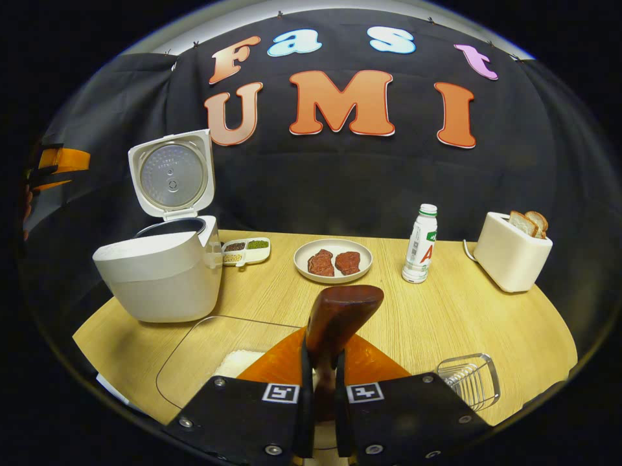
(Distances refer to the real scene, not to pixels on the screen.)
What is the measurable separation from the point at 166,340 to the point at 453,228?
921 millimetres

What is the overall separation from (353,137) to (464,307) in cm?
63.6

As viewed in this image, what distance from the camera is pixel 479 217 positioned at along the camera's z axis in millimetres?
599

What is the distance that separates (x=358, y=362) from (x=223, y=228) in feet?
2.973

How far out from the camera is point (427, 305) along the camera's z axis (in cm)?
34.9

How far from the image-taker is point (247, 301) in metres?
0.404

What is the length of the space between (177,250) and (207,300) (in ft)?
0.422

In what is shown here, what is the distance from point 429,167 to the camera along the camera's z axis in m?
0.590

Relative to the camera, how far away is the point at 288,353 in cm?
9.9

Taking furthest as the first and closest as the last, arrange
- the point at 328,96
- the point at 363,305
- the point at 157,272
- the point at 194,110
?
the point at 194,110
the point at 328,96
the point at 157,272
the point at 363,305

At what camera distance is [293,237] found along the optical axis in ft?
2.417

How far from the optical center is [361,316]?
0.263 ft

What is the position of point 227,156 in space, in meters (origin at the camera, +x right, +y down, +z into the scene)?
(-0.340, -0.347, 0.740)

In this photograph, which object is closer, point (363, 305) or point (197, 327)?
point (363, 305)

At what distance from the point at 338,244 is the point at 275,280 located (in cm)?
23.2

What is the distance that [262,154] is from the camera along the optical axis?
711mm

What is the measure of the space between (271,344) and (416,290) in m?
0.326

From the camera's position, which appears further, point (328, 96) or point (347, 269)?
point (328, 96)

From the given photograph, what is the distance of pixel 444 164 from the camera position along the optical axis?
0.570m

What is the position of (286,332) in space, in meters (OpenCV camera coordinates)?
(-0.043, 0.192, 0.315)

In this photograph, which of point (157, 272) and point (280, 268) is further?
point (280, 268)

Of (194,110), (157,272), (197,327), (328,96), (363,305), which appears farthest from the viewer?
(194,110)

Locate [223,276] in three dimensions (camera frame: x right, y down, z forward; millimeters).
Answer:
(-233, 128, 510)
